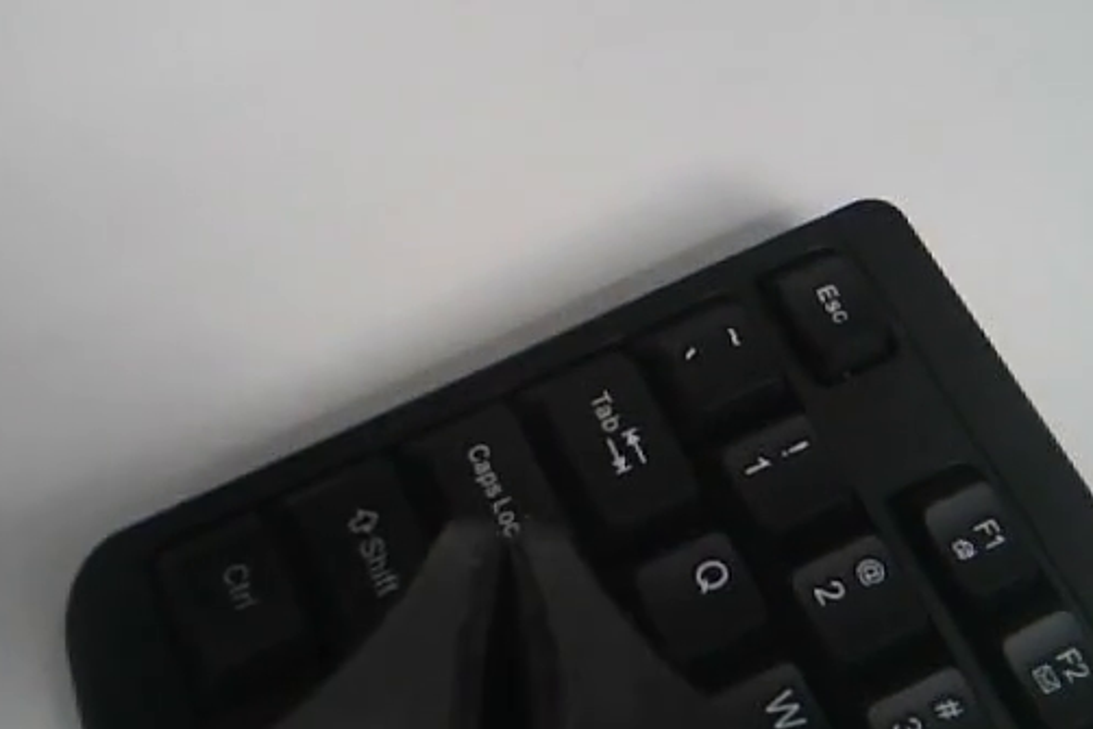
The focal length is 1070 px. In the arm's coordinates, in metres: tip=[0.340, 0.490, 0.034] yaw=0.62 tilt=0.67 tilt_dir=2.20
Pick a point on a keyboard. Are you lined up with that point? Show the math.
Keyboard: pixel (787, 451)
Spot straight below the gripper: (493, 668)
Offset right in the image ≈ 0.041 m
Offset up in the image ≈ 0.030 m
Image right, in the arm's axes = (cos(yaw), sin(yaw)) = (cos(0.62), sin(0.62)) = (0.814, 0.581)
Image up, in the arm's axes = (-sin(yaw), cos(yaw)) = (-0.581, 0.814)
Move = offset right × image right + offset up × image up = 0.041 × (0.814, 0.581) + 0.030 × (-0.581, 0.814) = (0.016, 0.048) m
Goal = tip + move = (0.340, 0.490) + (0.016, 0.048) = (0.356, 0.538) m
Length of the move = √(0.016² + 0.048²) = 0.051 m
Lined up (within 0.02 m)? 0.051 ≥ 0.02, so no
